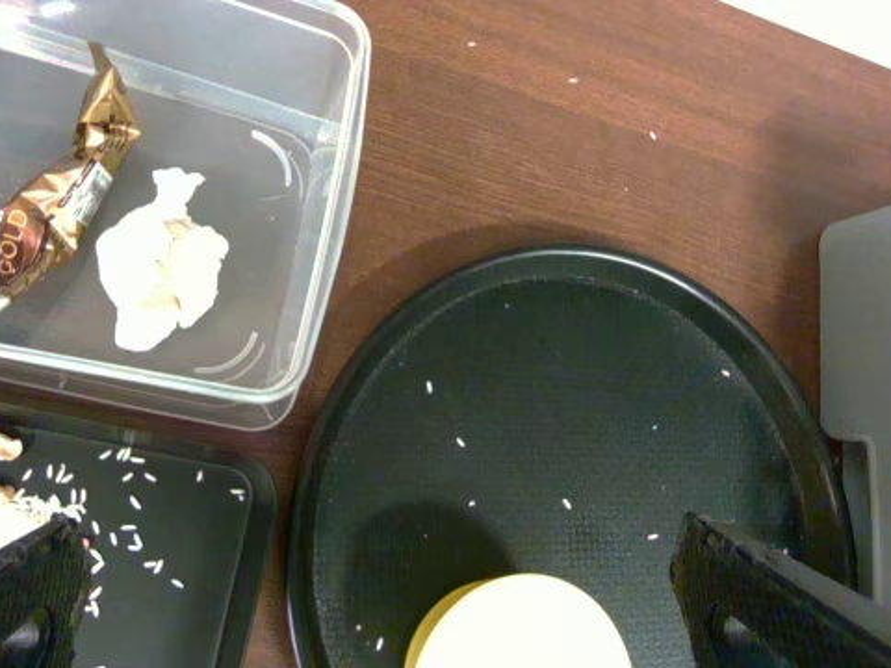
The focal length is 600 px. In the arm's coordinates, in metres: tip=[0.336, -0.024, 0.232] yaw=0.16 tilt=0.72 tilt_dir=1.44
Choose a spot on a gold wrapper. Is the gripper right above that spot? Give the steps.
Gold wrapper: at (32, 242)
Spot straight below the gripper: (272, 496)
Gap right in the image: about -0.123 m
Gap up in the image: about 0.120 m
Image right, in the arm's axes = (cos(yaw), sin(yaw)) = (cos(0.16), sin(0.16)) = (0.987, 0.159)
Image up, in the arm's axes = (-sin(yaw), cos(yaw)) = (-0.159, 0.987)
Move = gap right * image right + gap up * image up = -0.123 * (0.987, 0.159) + 0.120 * (-0.159, 0.987) = (-0.140, 0.099) m
Target = tip + move = (0.336, -0.024) + (-0.140, 0.099) = (0.196, 0.075) m
Length of the move = sqrt((-0.140)^2 + 0.099^2) = 0.171 m
Lined up (within 0.02 m)? 0.171 >= 0.02, so no
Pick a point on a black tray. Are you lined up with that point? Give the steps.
Black tray: at (563, 359)
Spot straight below the gripper: (272, 496)
Gap right in the image: about 0.179 m
Gap up in the image: about 0.084 m
Image right, in the arm's axes = (cos(yaw), sin(yaw)) = (cos(0.16), sin(0.16)) = (0.987, 0.159)
Image up, in the arm's axes = (-sin(yaw), cos(yaw)) = (-0.159, 0.987)
Move = gap right * image right + gap up * image up = 0.179 * (0.987, 0.159) + 0.084 * (-0.159, 0.987) = (0.163, 0.111) m
Target = tip + move = (0.336, -0.024) + (0.163, 0.111) = (0.499, 0.087) m
Length of the move = sqrt(0.163^2 + 0.111^2) = 0.197 m
Lined up (within 0.02 m)? 0.197 >= 0.02, so no
